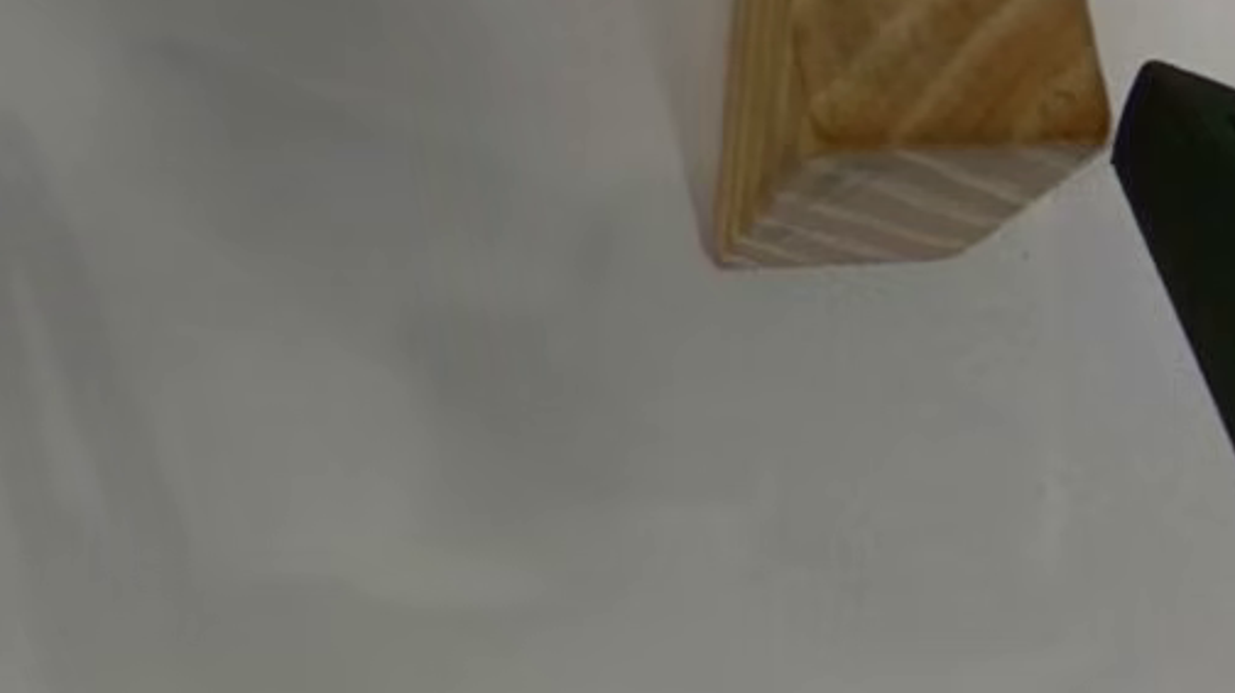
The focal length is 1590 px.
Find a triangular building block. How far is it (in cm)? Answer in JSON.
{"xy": [912, 3], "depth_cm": 12.8}
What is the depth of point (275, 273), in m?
0.151
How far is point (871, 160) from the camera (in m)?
0.126
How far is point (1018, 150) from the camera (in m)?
0.126
